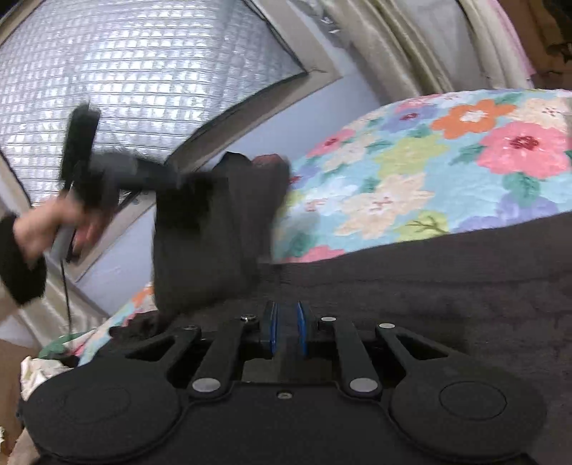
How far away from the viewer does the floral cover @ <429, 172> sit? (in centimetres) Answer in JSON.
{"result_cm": 32.8}

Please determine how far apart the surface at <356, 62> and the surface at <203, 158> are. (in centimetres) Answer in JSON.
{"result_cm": 88.6}

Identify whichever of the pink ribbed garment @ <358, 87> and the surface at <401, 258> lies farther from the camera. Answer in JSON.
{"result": null}

